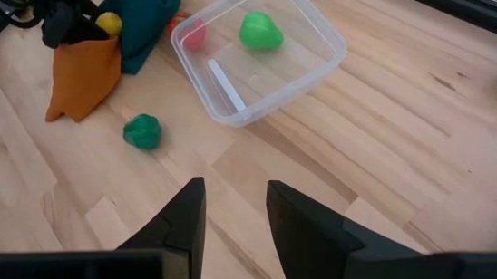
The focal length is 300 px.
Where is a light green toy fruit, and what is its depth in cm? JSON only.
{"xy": [259, 33], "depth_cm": 39.0}
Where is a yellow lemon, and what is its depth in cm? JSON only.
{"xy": [109, 21], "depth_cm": 49.3}
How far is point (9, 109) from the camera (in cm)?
55.4
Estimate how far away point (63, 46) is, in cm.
42.9
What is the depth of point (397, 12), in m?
0.39
